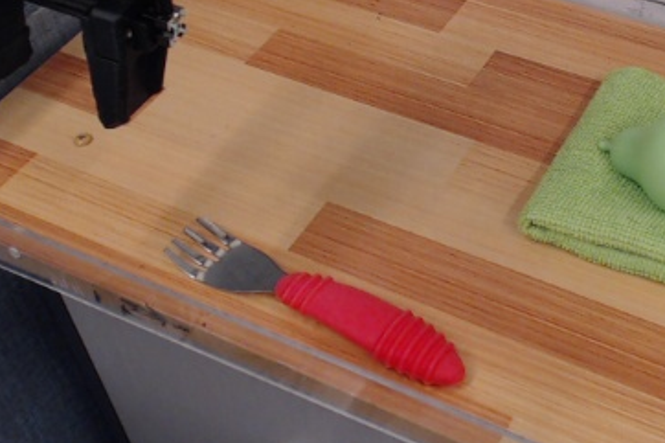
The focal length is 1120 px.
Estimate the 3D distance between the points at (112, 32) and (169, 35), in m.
0.017
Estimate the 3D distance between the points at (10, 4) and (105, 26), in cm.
6.7
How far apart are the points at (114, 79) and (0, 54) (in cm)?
6.2
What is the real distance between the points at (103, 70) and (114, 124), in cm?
2.4
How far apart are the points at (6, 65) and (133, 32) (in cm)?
7.6
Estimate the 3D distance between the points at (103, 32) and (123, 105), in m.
0.030
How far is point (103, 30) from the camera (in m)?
0.352
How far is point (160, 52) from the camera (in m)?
0.383
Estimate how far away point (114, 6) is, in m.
0.351
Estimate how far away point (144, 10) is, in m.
0.357
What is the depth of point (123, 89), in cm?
36.8
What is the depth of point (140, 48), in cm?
36.3
